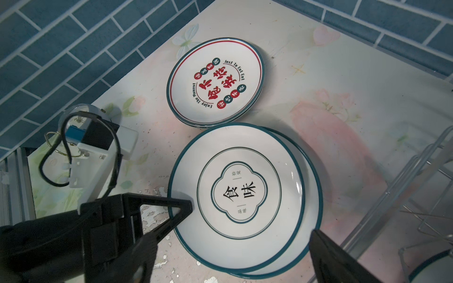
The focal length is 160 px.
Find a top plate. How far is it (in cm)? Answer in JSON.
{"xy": [214, 85], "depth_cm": 33.4}
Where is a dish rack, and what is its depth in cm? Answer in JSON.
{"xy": [411, 179], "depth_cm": 21.6}
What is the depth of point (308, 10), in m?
0.378
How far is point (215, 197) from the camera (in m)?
0.237
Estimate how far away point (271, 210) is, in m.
0.218
